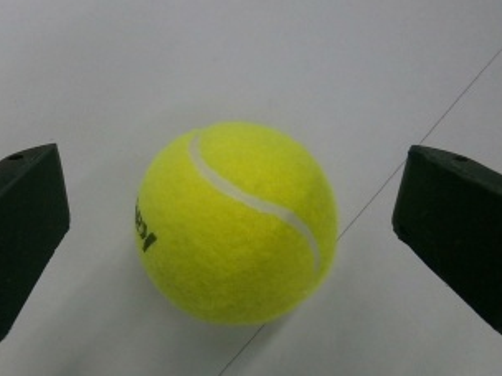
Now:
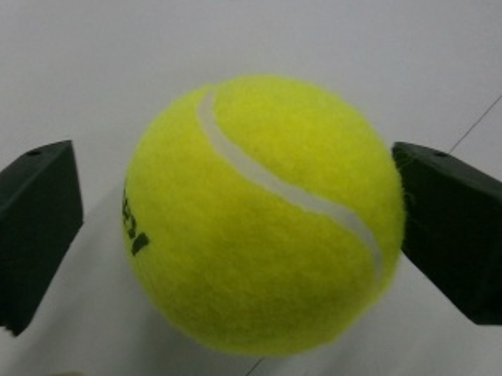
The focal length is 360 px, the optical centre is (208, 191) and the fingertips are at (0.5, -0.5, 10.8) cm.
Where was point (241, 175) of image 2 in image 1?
[217, 190]
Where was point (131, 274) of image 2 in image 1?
[142, 267]
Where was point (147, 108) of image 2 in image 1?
[149, 144]
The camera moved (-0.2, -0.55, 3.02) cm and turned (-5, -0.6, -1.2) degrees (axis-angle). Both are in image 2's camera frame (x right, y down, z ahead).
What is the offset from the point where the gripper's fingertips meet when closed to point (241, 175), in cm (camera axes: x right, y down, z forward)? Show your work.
Match in image 1: (217, 190)
Lens distortion: small
With the camera's turn undone = (217, 190) rotated by (5, 0.6, 1.2) degrees = (221, 159)
Parallax in x = 221 - 241 = -20 px
Pixels from centre = 221 - 208 = 13 px
Depth = (focal length * move right - pixels from centre * move ahead) / parallax = (360 * (-0.2) - 13 * 3.02) / (-20) = (-72 - 39.26) / (-20) = -111.26 / (-20) = 5.6 cm
Right of the camera = (x - centre x) * depth / focal length = (241 - 208) * 5.6 / 360 = 0.5 cm
Down from the camera = (y - centre y) * depth / focal length = (175 - 191) * 5.6 / 360 = -0.2 cm
From the fingertips = (right, down, depth) - fingertips = (0.5, -0.2, 5.6) - (0.5, -0.5, 10.8) = (0.0, 0.3, -5.2) cm
Would closing now pinch that exact spot? no
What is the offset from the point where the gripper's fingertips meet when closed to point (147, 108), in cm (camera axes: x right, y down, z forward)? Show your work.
Match in image 1: (149, 144)
Lens distortion: small
With the camera's turn undone = (149, 144) rotated by (5, 0.6, 1.2) degrees = (153, 110)
Parallax in x = 153 - 147 = 6 px, too small to triangulate
Depth by eye ≈ 12.5 cm
Right of the camera = (x - centre x) * depth / focal length = (147 - 208) * 12.5 / 360 = -2.1 cm
Down from the camera = (y - centre y) * depth / focal length = (108 - 191) * 12.5 / 360 = -2.9 cm
From the fingertips = (right, down, depth) - fingertips = (-2.1, -2.9, 12.5) - (0.5, -0.5, 10.8) = (-2.6, -2.4, 1.7) cm
Would closing now pinch that exact spot? no
